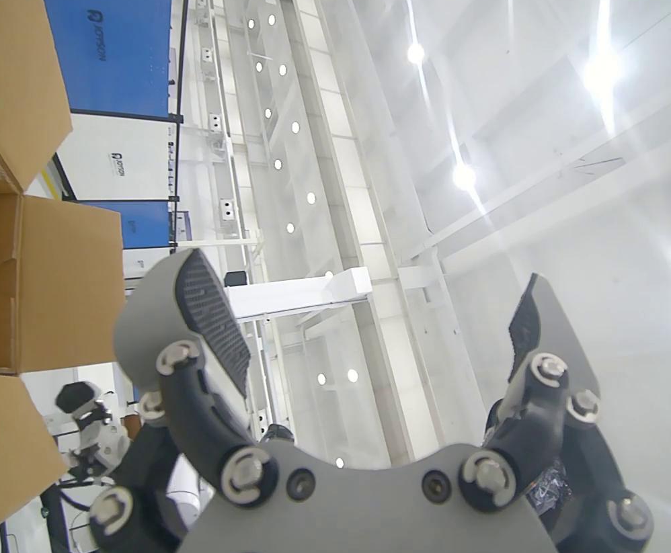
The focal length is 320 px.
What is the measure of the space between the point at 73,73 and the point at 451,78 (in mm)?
3619

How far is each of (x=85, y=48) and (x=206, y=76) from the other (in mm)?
5227

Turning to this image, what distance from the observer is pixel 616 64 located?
7.681ft

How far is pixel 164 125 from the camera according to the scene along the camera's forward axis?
285.9 centimetres

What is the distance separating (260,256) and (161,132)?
159.39 inches

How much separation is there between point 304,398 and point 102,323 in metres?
6.517

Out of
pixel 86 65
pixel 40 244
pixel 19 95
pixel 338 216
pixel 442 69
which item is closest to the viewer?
pixel 19 95

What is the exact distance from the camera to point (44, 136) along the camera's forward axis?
15.84 inches

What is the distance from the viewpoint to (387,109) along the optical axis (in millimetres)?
4493

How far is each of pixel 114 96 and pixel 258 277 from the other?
4612 mm

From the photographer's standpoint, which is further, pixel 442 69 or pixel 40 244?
pixel 442 69

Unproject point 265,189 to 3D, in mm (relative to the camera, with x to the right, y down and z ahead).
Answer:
(-1482, -1842, 6868)

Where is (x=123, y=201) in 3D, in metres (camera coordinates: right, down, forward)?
(-2.392, -0.841, 3.733)

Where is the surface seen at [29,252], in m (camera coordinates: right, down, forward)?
(-0.381, -0.030, 0.415)

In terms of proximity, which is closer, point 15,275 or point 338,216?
point 15,275

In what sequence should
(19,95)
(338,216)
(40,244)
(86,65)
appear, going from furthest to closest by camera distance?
(338,216) → (86,65) → (40,244) → (19,95)

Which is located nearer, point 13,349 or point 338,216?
point 13,349

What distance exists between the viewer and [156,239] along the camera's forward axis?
14.912 ft

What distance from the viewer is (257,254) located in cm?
686.6

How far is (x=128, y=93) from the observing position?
249.1 cm

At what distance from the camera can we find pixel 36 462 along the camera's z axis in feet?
1.089

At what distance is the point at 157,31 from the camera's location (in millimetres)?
2079

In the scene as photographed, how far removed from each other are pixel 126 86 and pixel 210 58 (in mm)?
5235
